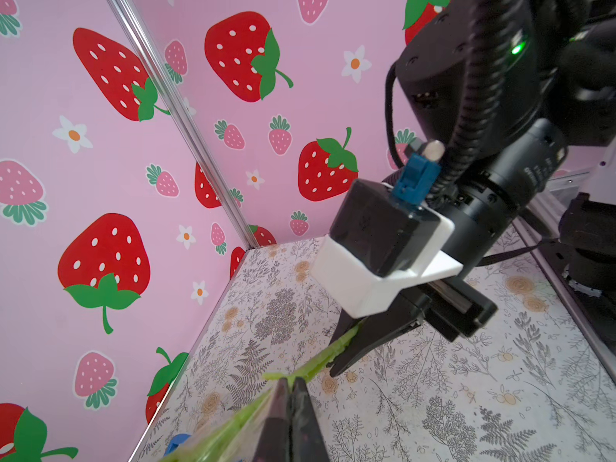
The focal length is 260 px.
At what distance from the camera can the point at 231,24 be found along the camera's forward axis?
583 millimetres

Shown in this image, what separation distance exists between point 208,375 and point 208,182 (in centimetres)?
50.2

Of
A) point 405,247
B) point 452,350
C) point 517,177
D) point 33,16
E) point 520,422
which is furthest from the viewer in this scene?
point 33,16

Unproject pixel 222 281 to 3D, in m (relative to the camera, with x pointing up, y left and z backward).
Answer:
(-0.141, 0.257, -0.753)

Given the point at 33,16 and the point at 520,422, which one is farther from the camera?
the point at 33,16

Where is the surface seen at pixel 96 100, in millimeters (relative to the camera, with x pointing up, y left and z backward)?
(253, 438, -519)

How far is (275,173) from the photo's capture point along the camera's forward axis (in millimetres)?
760

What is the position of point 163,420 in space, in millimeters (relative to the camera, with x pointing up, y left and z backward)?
(-356, 290, -491)

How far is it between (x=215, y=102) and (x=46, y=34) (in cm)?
32.2

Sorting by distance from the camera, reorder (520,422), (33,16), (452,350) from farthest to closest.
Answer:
(33,16) → (452,350) → (520,422)

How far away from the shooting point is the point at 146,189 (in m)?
0.585

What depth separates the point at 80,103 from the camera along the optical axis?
0.490 meters

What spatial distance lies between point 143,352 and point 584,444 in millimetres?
668

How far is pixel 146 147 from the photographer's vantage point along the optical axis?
23.99 inches

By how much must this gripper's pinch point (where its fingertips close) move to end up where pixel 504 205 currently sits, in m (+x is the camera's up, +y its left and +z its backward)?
(0.068, -0.121, -0.067)

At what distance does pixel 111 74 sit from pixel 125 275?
416 mm

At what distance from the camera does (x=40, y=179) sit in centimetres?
40.7

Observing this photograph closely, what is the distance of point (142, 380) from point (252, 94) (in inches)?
25.57

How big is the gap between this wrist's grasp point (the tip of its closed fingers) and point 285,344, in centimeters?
46.5

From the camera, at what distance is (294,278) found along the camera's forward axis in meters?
0.683

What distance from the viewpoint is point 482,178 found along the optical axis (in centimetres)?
16.1

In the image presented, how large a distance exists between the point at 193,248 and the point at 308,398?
0.676m

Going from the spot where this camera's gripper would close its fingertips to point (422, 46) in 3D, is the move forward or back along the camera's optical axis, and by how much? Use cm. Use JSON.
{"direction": "forward", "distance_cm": 3.7}

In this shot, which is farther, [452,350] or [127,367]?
[127,367]

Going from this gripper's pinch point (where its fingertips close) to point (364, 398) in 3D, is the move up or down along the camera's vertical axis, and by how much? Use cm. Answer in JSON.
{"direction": "down", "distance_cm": 18.8}

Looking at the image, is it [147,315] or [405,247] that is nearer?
[405,247]

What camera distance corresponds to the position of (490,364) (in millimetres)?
376
